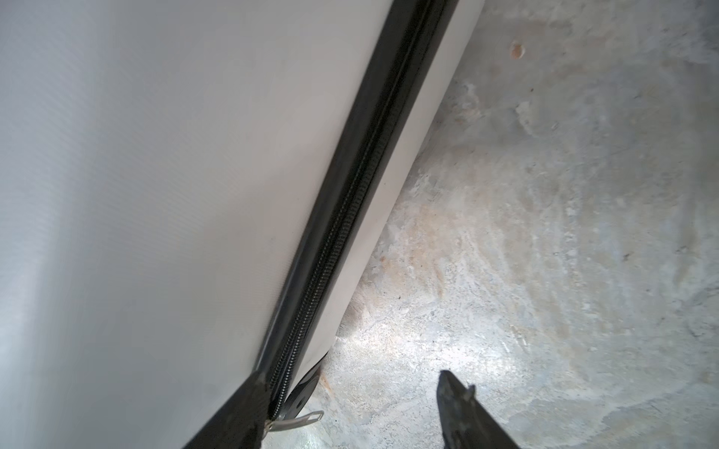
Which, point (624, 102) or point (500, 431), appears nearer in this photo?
point (500, 431)

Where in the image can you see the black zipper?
(350, 195)

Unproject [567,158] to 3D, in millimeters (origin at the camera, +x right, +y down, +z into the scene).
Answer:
(144, -50, 163)

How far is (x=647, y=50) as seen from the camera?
14.3 centimetres

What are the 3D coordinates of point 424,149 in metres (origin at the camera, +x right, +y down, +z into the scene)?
(0.063, -0.070, 0.204)

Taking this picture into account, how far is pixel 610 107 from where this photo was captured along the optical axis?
0.152 m

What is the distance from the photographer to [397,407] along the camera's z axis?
238 millimetres

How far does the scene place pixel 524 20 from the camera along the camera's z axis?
0.166 m

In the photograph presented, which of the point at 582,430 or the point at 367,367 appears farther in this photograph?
the point at 367,367

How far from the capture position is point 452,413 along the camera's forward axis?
2.97 inches

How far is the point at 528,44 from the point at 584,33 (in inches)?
1.09

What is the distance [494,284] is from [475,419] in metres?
0.147

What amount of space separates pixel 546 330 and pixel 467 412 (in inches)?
6.07

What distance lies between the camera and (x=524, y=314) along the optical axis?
183 mm

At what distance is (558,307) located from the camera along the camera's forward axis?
0.173 meters

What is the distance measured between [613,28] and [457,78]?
0.084 meters

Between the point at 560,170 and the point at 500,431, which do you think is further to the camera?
the point at 560,170

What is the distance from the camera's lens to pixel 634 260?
0.503ft
